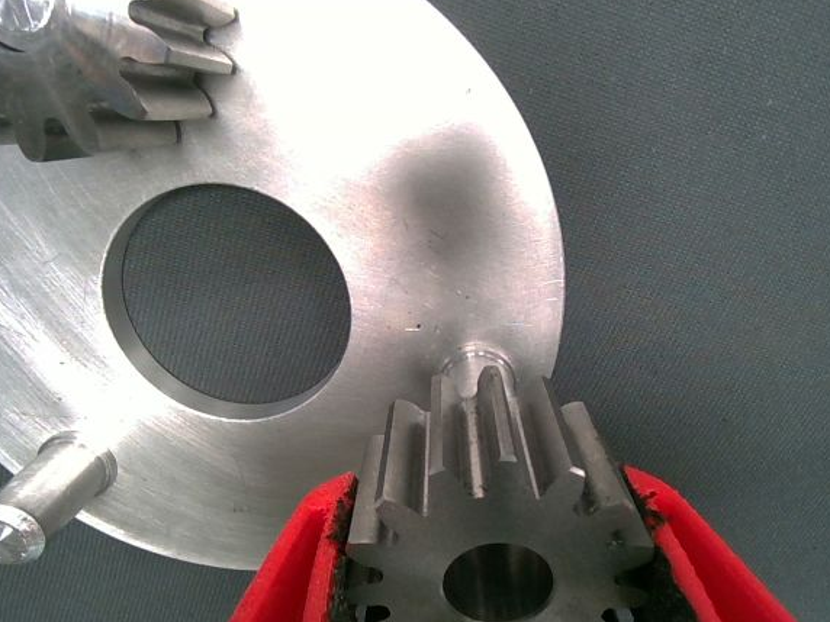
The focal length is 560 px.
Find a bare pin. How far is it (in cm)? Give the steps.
Position in the image: (32, 509)
Edge pixels: (16, 474), (66, 524)
Size in pixels = sqrt((66 - 16)**2 + (524 - 474)**2) = 71 px
True size ~ 1.4 cm
Distance from the camera = focal length * true size / size in pixels = 560 * 1.4 / 71 = 11.0 cm
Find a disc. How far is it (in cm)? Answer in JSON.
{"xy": [404, 186], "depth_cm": 10.0}
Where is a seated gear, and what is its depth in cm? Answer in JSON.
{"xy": [99, 70], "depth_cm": 6.9}
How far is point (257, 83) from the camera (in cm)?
9.3
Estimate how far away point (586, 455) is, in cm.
7.9
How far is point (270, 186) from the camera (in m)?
0.101
